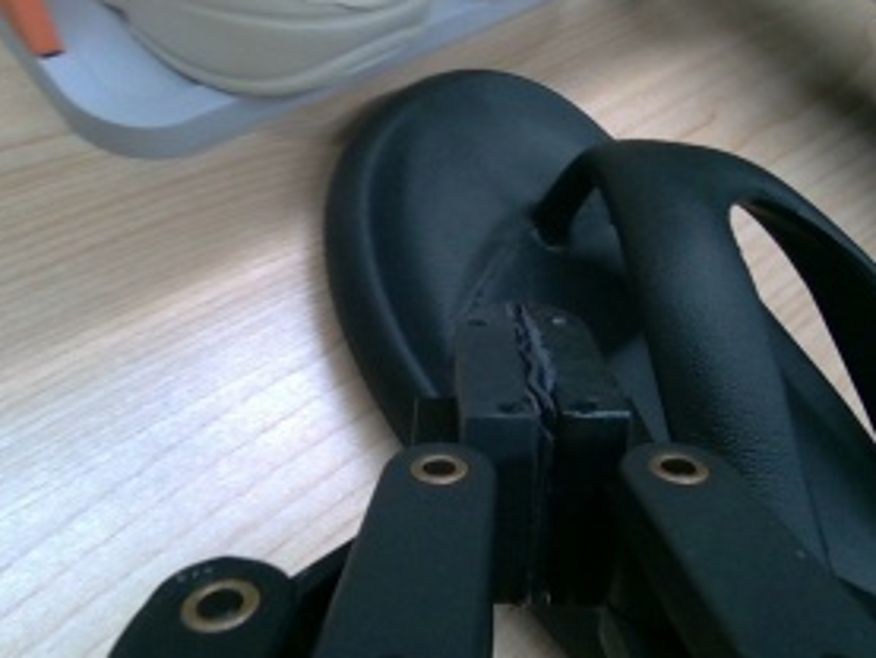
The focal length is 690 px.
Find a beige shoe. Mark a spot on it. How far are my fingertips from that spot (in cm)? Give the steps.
Where the fingertips would meet: at (507, 363), depth ≈ 11.2 cm
Beige shoe: at (267, 33), depth ≈ 16.3 cm
Ahead = object depth - fingertip depth = 16.3 - 11.2 = 5.1 cm
Right of the fingertips ≈ -5.2 cm
Down from the fingertips ≈ -7.8 cm
Straight-line distance = √(ahead² + right² + down²) = √(5.1² + (-5.2)² + (-7.8)²) = 10.7 cm
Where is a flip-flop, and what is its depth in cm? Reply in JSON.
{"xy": [494, 210], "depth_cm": 18.9}
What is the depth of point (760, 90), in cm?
28.2
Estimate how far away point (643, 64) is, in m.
0.263
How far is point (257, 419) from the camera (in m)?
0.162
